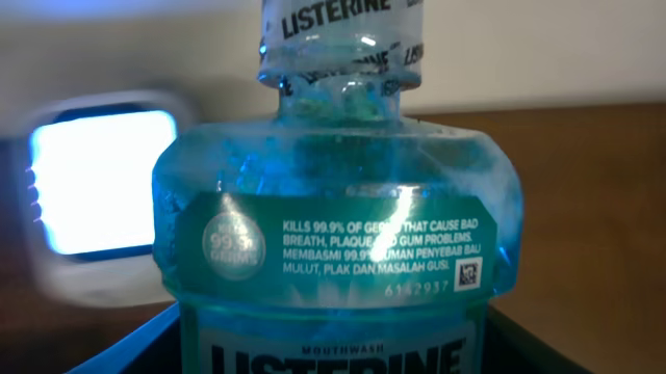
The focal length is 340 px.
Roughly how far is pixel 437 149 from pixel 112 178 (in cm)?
19.1

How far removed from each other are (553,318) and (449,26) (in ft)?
0.703

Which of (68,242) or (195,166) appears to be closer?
(195,166)

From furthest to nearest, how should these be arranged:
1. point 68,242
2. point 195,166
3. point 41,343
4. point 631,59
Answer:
point 631,59 > point 41,343 > point 68,242 > point 195,166

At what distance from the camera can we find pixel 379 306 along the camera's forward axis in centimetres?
5.8

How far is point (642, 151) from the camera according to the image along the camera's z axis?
0.277 m

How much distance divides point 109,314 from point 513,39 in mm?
346

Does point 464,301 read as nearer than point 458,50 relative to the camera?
Yes

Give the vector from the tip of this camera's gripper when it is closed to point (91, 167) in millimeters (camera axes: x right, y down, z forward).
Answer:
(-134, -45, 93)

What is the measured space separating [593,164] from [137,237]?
0.337m

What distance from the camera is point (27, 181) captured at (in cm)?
26.9

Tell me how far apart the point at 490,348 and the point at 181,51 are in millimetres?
255

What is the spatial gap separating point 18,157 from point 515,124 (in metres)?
0.416

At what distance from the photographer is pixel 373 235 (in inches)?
2.21

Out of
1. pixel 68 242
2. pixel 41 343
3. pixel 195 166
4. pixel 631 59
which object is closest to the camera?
pixel 195 166

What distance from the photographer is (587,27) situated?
231mm

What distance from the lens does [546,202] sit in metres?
0.263

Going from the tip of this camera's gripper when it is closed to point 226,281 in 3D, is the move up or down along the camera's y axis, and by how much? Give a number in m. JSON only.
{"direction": "up", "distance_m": 0.018}

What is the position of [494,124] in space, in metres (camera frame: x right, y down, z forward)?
(0.140, -0.052, 0.285)

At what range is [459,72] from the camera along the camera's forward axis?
0.876 feet

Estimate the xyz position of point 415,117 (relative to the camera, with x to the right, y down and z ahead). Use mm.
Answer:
(74, -58, 289)

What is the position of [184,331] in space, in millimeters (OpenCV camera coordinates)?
(-29, 29, 67)

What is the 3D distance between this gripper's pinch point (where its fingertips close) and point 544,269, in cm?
22.1

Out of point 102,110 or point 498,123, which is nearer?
point 102,110

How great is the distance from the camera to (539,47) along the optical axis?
246 mm

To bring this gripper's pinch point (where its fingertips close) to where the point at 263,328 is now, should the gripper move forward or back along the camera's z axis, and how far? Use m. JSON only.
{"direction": "back", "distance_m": 0.035}

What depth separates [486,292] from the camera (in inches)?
2.52
